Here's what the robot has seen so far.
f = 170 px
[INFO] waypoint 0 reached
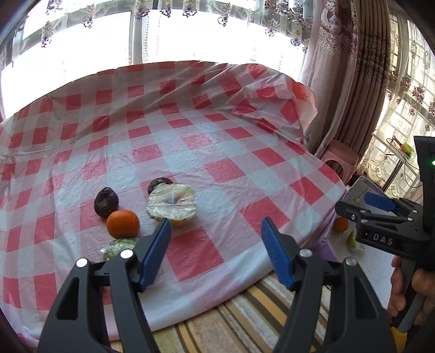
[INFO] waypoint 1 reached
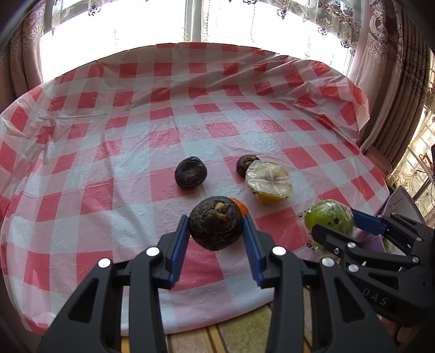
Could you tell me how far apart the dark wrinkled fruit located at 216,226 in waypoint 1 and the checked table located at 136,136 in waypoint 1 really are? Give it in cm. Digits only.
26.8
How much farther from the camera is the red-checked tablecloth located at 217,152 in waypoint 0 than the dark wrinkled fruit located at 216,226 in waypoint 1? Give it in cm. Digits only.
22.5
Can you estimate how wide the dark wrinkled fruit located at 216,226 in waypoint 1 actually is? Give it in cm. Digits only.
3.6
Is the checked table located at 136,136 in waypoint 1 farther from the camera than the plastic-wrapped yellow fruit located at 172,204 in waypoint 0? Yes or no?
Yes.
